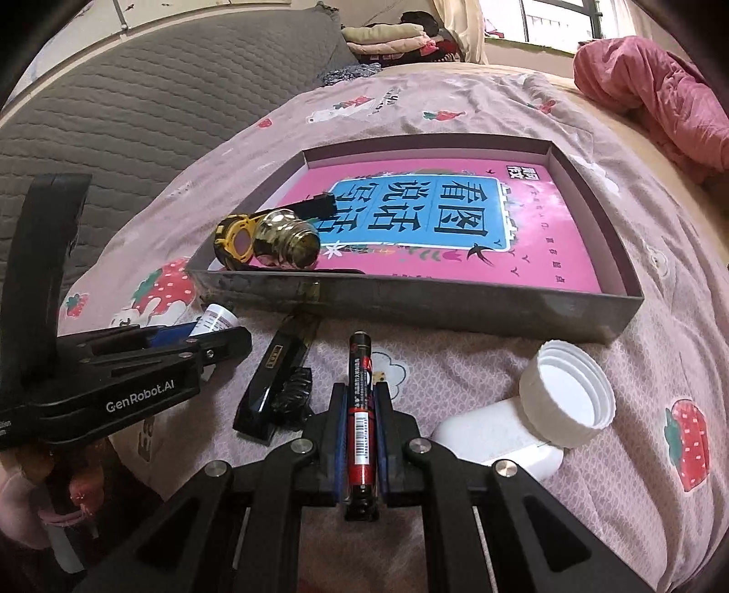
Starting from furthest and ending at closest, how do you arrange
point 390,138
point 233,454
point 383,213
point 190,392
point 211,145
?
point 211,145
point 390,138
point 383,213
point 233,454
point 190,392

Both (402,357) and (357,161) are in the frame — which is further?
(357,161)

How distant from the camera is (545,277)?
13.8cm

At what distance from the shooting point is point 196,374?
0.352 feet

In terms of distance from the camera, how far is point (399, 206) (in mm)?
214

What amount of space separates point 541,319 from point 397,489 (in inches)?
4.02

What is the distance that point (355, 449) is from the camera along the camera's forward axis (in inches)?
3.64

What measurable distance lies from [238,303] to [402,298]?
0.13 meters

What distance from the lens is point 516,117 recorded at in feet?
1.08

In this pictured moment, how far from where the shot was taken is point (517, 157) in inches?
8.97

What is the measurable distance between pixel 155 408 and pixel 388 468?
0.289ft

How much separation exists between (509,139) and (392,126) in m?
0.21

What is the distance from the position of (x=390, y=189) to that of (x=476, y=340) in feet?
0.55

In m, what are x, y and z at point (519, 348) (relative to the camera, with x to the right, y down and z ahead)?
(0.082, 0.015, 0.128)

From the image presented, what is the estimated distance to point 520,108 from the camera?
356 millimetres

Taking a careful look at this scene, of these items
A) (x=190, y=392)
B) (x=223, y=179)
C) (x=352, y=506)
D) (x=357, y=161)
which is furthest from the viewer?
(x=223, y=179)

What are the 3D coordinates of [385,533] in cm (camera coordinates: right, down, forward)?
(1.0, 9.2, 9.5)

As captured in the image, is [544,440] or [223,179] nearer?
[544,440]

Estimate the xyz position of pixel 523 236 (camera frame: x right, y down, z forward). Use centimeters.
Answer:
(11.1, -5.7, 16.4)

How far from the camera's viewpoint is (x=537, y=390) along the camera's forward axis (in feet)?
0.30

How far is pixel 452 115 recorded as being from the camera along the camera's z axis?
14.09 inches

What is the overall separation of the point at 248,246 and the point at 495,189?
21.8 centimetres

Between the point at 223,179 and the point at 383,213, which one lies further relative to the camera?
the point at 223,179
